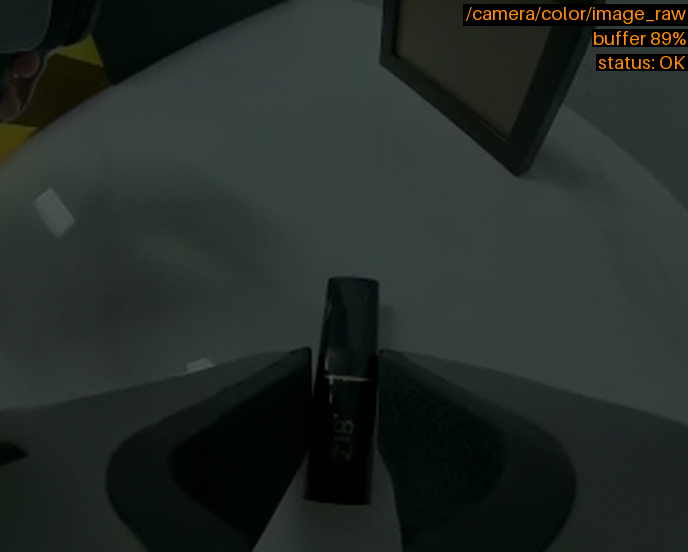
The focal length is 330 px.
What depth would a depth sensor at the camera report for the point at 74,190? The camera is 17 centimetres from the point at 74,190.
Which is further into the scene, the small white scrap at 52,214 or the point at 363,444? The farther one is the small white scrap at 52,214.
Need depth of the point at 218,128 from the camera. 20 centimetres or so.
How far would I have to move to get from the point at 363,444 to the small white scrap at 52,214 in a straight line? Close to 21 centimetres.
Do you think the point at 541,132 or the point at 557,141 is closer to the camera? The closer one is the point at 541,132.
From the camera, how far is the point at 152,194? Around 17 centimetres.
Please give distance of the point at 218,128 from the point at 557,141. That's roughly 23 centimetres.
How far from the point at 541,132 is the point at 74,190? Around 28 centimetres.
